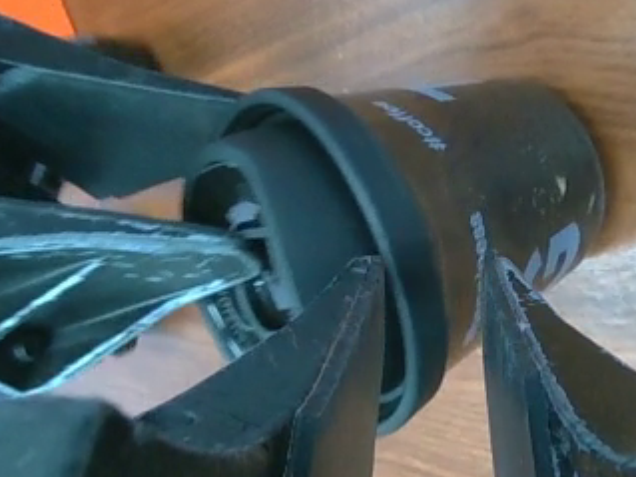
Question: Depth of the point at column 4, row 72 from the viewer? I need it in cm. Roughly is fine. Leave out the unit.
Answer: 21

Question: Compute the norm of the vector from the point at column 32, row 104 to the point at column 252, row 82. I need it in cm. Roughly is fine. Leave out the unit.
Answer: 15

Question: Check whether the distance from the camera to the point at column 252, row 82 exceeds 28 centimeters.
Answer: Yes

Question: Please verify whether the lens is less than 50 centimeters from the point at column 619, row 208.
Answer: Yes

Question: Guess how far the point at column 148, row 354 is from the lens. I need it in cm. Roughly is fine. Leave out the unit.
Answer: 56

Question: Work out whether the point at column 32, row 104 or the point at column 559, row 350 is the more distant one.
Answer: point at column 32, row 104

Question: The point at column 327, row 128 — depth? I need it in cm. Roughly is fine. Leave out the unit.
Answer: 16

